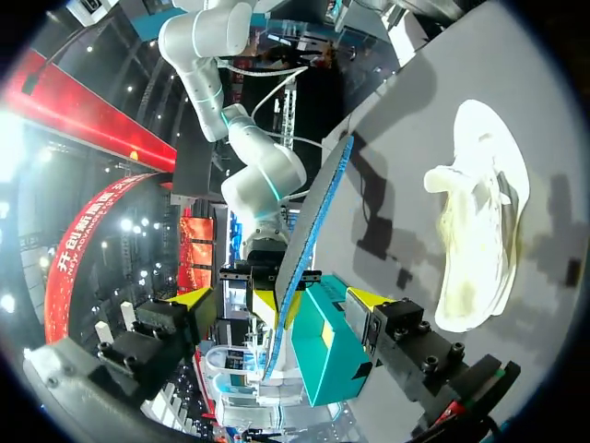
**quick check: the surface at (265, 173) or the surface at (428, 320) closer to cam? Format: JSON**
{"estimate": "surface at (428, 320)"}

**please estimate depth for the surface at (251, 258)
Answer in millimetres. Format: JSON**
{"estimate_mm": 259}

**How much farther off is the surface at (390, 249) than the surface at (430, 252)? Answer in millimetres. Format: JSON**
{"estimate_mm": 125}

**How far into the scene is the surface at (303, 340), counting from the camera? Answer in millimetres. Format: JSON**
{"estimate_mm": 700}

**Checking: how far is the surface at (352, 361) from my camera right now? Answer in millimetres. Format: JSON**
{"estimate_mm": 353}

